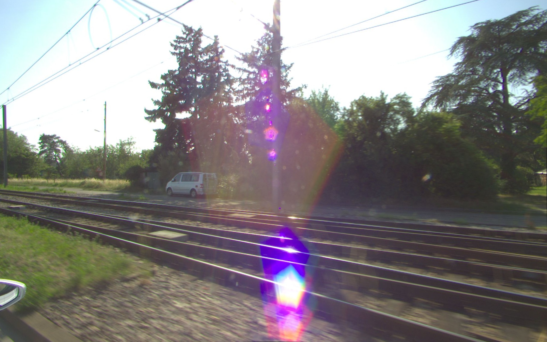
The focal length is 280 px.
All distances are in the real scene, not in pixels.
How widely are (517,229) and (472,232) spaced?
172cm

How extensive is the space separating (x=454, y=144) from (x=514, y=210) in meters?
3.87

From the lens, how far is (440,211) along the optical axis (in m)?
13.5

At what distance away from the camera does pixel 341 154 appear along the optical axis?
16078mm

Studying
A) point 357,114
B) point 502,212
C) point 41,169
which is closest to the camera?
point 502,212

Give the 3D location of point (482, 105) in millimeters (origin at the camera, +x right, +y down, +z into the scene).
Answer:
(16284, -5320, 21813)

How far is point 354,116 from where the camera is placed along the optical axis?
52.2 ft

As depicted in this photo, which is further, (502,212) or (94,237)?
(502,212)

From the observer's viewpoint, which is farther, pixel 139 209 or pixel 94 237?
pixel 139 209

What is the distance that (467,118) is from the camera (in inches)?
891

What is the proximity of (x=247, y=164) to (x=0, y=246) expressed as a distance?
109 feet

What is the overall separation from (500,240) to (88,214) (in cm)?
1380

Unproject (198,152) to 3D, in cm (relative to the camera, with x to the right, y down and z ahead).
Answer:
(-964, -297, 3597)

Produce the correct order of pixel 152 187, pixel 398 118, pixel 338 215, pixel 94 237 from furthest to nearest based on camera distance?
1. pixel 152 187
2. pixel 398 118
3. pixel 338 215
4. pixel 94 237

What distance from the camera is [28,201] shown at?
18.1 metres

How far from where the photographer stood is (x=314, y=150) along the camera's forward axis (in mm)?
19048

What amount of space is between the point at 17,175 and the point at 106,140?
4321cm

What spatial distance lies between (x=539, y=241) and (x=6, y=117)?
53636 millimetres

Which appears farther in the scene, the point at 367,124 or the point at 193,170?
the point at 193,170

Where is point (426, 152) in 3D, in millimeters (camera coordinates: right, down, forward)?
(8053, -1212, 14710)

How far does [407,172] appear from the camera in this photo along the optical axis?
15.0 m

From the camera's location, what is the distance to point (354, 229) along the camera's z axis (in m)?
8.19

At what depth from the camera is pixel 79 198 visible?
66.5ft
